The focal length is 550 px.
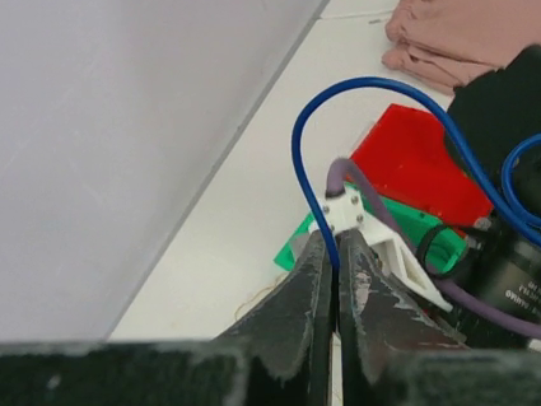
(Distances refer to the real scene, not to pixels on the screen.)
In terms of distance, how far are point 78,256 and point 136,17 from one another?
320 mm

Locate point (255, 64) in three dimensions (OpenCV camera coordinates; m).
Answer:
(-0.023, -0.231, 0.915)

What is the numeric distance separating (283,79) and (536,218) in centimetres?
71.1

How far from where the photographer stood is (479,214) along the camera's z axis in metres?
0.60

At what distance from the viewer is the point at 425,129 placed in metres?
0.63

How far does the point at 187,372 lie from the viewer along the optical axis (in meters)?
0.03

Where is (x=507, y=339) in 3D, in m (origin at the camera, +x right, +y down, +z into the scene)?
(0.118, 0.068, 0.264)

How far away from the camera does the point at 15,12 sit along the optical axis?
63.3 centimetres

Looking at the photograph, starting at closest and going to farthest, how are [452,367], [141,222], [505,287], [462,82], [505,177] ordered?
[452,367] < [505,177] < [505,287] < [462,82] < [141,222]

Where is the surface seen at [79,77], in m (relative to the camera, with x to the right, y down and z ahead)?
(-0.230, -0.155, 0.699)

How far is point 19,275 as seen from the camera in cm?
69.2

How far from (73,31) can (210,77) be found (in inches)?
8.69

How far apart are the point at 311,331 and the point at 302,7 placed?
0.97 meters

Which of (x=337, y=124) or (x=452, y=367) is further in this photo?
(x=337, y=124)

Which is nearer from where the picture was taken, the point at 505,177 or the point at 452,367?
the point at 452,367

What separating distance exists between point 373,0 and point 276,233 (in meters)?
0.46

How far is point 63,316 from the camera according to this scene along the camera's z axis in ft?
2.44

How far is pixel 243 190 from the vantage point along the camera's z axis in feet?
2.65

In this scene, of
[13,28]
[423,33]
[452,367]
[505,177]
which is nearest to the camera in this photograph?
[452,367]

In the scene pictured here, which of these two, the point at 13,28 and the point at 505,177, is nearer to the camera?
the point at 505,177

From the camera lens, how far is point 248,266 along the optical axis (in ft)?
2.37

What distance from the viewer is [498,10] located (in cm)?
71.7
